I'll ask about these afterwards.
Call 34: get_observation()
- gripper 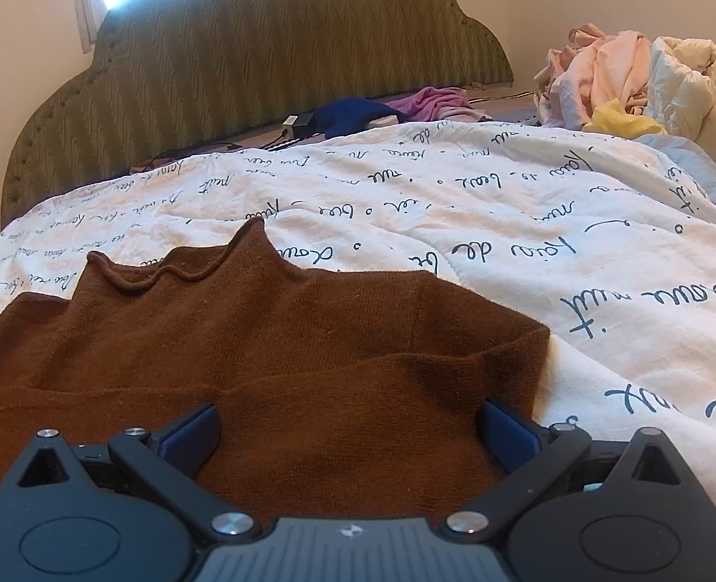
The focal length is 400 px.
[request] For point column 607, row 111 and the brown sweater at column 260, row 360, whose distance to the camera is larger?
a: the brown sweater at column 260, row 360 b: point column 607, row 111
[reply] b
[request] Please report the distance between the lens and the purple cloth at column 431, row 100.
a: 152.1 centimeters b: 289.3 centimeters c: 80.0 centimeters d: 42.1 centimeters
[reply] c
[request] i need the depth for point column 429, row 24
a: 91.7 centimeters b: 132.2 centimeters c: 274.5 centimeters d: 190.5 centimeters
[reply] b
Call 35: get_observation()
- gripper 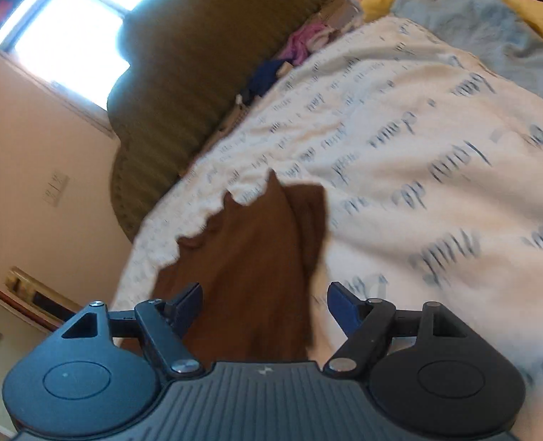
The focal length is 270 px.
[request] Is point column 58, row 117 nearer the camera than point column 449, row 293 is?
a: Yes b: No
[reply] b
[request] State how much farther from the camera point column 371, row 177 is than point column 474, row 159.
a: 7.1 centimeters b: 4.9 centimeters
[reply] a
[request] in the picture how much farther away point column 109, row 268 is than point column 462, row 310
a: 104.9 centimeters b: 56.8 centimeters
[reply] a
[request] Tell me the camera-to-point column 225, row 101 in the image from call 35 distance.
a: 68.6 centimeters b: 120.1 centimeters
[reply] b
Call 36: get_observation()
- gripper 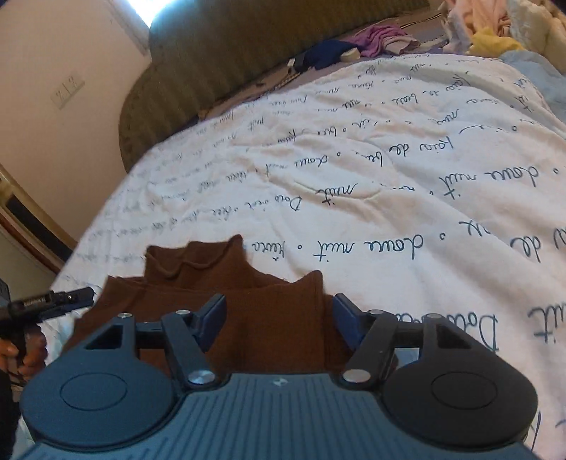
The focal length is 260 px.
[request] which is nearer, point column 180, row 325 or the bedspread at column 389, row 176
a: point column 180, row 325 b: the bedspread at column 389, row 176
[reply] a
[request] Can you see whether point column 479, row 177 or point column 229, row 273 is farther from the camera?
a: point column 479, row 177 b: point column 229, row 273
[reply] b
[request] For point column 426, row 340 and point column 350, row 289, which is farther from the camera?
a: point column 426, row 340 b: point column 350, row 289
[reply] b
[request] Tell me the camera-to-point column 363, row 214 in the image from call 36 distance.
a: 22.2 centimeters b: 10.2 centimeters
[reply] a
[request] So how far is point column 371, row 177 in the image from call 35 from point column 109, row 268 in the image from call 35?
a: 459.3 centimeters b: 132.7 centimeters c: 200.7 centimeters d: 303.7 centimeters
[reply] b
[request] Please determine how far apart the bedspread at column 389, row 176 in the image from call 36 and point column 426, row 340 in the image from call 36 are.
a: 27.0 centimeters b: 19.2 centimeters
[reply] b
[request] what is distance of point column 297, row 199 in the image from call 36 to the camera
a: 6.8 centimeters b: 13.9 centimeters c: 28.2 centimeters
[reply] c
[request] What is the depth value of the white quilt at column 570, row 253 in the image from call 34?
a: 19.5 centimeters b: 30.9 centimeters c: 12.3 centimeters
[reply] a
